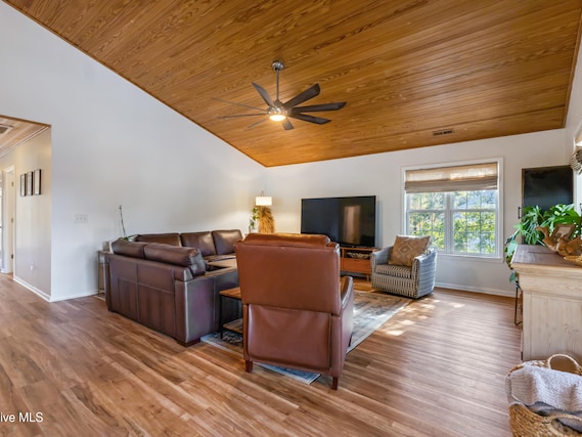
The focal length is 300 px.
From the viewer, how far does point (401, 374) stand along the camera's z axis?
7.96ft

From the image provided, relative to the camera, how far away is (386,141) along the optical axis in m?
5.49

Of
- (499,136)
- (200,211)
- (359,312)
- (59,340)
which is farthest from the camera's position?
(200,211)

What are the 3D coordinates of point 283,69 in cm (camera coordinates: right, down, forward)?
(-10, -197, 400)

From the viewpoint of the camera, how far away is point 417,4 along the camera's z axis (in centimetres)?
287

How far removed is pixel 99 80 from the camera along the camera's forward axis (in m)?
4.62

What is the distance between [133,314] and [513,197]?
5555 millimetres

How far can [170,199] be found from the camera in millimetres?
5704

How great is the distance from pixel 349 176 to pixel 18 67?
18.1 feet

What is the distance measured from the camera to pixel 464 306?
423 centimetres

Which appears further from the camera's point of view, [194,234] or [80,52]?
[194,234]

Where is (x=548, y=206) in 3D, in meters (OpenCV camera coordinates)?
(3.25, -0.15, 3.98)

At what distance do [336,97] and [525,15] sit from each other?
7.11 feet

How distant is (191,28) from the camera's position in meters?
3.60

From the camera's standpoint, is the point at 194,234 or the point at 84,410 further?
the point at 194,234

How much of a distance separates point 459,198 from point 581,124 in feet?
8.31

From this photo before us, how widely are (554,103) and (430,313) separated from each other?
3.05 m

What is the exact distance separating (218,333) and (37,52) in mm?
4451

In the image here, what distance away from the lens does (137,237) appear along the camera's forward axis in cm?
475

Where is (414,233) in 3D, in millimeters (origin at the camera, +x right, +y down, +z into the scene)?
(2277, 285, 5711)

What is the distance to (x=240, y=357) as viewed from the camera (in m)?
2.63

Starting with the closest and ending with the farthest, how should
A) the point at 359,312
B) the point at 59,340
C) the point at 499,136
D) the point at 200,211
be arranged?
the point at 59,340
the point at 359,312
the point at 499,136
the point at 200,211

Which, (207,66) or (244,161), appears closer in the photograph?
(207,66)
